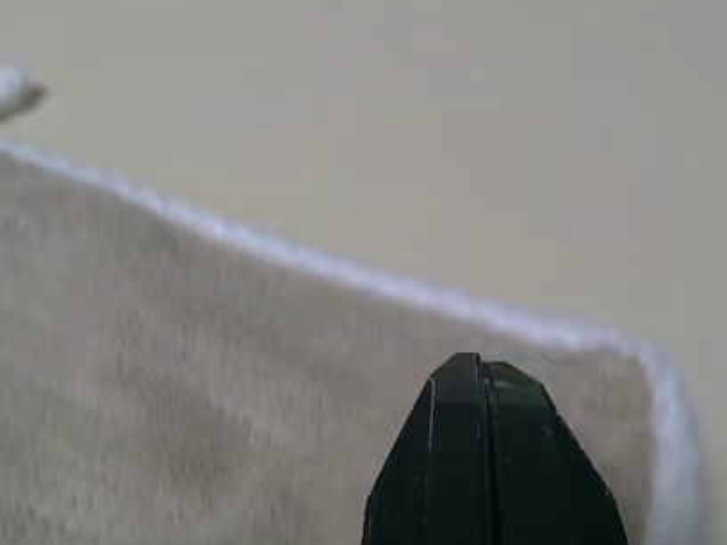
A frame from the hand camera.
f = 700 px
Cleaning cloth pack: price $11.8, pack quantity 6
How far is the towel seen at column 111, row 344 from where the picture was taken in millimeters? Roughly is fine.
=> 173 mm.
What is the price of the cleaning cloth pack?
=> $11.8
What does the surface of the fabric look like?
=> Soft and fuzzy, like plush
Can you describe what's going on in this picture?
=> A greyish-beige cloth with a pale border lies on a plain beige surface, with one rounded corner at the right. The dark, closed tips of a gripper reach in from the bottom, over the cloth. A small whitish object is partly visible at the left edge, and the view is rather blurry.
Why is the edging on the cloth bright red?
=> It isn't red; the edging is whitish.
